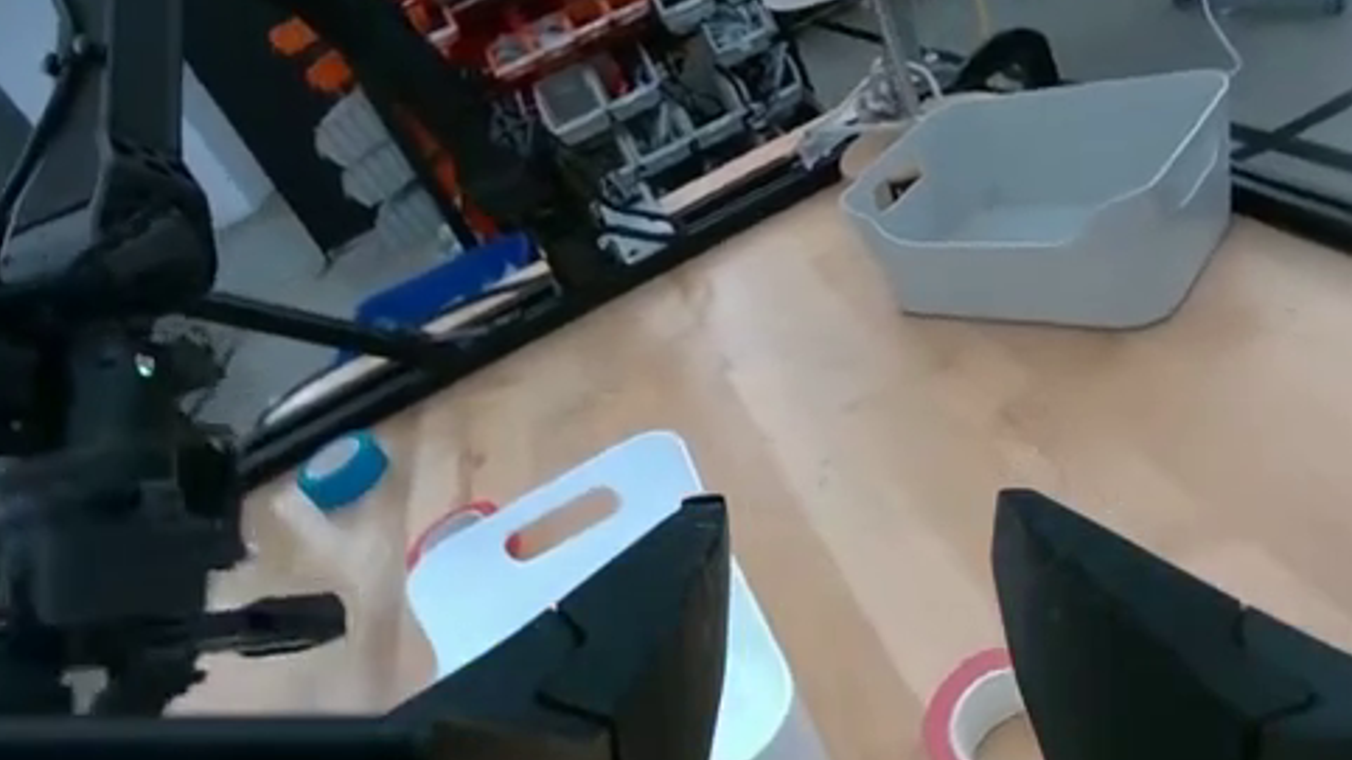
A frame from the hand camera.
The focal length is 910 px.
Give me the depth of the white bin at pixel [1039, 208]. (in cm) 60.3 cm
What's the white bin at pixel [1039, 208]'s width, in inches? 7.8 in
